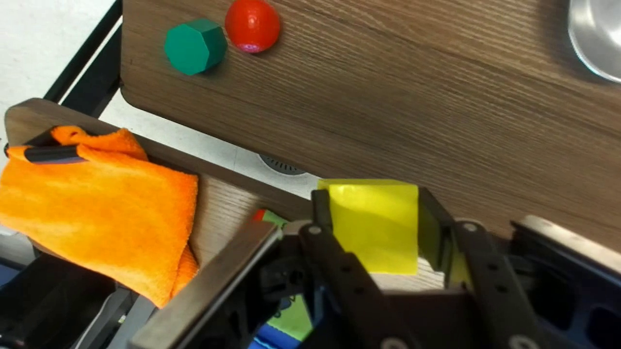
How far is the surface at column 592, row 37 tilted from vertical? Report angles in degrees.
58°
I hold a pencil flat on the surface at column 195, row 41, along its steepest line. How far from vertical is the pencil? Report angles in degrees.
84°
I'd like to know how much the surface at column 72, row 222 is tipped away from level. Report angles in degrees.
3°
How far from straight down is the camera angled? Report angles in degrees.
32°
